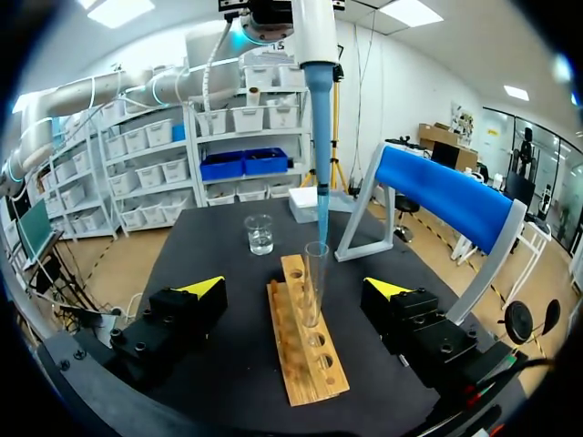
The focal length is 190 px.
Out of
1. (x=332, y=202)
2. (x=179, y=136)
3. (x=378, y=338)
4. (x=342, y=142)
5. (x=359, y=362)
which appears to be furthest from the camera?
(x=342, y=142)

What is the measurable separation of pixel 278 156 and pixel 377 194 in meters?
1.41

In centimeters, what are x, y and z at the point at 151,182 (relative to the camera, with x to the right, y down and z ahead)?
(-152.6, -32.6, 160.3)

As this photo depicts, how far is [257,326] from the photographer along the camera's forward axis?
0.29 metres

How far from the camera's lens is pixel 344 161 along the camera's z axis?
100.14 inches

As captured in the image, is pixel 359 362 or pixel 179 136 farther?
pixel 179 136

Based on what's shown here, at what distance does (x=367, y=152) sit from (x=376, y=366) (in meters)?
2.77

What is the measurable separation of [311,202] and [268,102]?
54.68 inches

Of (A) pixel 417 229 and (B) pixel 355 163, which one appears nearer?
(A) pixel 417 229

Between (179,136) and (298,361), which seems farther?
(179,136)

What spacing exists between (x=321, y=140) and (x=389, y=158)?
0.26 m

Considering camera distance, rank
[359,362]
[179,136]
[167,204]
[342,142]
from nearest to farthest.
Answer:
[359,362] → [179,136] → [167,204] → [342,142]

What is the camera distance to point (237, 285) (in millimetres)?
374

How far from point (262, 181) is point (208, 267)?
5.977 ft

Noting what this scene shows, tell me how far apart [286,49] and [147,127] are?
177.6 cm

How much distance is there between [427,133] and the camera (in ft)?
7.73

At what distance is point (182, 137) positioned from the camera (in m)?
1.52

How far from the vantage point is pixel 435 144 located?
1603mm

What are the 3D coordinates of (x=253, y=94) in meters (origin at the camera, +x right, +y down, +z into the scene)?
(-0.342, -0.971, 1.327)

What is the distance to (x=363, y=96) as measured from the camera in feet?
7.12

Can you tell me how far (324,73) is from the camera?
0.276 ft

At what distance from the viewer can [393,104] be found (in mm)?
2301

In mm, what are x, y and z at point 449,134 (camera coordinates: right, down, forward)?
(2758, -1416, 2397)
